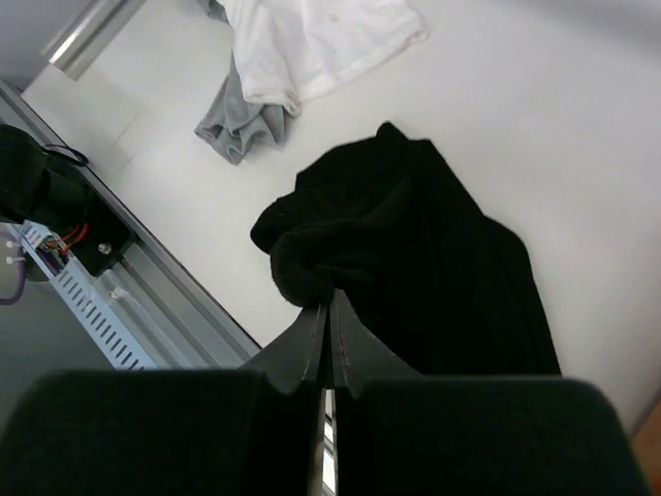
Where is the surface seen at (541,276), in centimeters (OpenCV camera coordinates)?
(18.6, 2.0, 35.5)

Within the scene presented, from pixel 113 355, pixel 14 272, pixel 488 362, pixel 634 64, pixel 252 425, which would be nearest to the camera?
pixel 252 425

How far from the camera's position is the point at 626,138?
14.43 inches

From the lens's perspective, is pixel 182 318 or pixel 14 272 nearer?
pixel 182 318

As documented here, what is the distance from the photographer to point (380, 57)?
45.2cm

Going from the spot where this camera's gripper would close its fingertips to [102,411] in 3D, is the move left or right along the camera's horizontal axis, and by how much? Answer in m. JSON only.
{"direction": "left", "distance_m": 0.017}

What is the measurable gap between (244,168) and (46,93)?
1.201 ft

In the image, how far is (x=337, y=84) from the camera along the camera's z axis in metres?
0.46

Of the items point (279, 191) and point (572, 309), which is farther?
point (279, 191)

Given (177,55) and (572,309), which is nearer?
(572,309)

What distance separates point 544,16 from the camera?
41.8cm

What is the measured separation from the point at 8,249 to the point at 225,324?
1.099 feet

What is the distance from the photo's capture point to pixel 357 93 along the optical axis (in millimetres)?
451

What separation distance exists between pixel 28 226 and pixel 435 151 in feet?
1.70

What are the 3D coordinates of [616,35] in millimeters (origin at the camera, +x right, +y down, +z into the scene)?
(280, -214, 393)

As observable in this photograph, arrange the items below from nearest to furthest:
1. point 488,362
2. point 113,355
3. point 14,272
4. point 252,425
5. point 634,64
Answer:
point 252,425
point 488,362
point 634,64
point 113,355
point 14,272

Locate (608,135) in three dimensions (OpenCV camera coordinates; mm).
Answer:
(258, -109, 371)

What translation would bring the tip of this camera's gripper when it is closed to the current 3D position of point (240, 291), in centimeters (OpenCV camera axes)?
(-9.5, 2.3, 27.5)

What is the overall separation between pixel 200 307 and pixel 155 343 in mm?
64

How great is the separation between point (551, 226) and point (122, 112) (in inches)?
21.09

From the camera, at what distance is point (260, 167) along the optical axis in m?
0.46

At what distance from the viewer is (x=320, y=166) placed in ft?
1.43

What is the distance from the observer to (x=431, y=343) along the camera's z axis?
336 mm

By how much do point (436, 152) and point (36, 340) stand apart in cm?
50.5

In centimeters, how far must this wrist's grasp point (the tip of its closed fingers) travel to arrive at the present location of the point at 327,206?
26.4

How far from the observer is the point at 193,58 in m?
0.53

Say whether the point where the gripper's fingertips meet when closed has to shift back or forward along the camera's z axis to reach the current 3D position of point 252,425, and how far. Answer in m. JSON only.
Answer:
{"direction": "back", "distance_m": 0.116}
